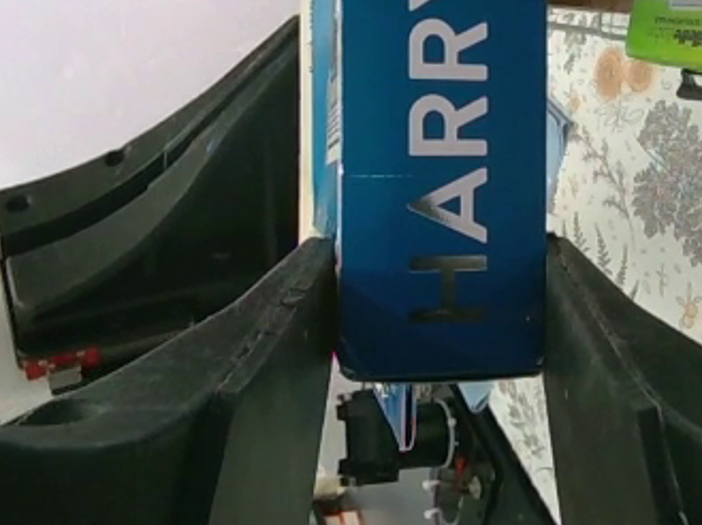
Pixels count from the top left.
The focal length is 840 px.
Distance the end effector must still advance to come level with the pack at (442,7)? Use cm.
About 2.0 centimeters.
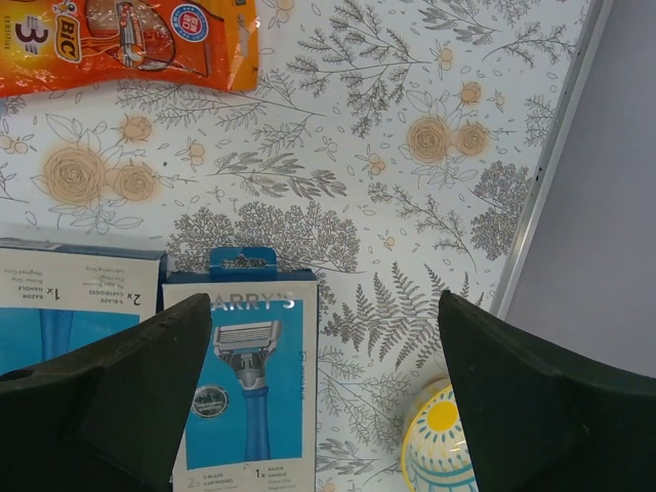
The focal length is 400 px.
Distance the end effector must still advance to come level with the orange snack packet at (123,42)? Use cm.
About 19.1 centimeters.
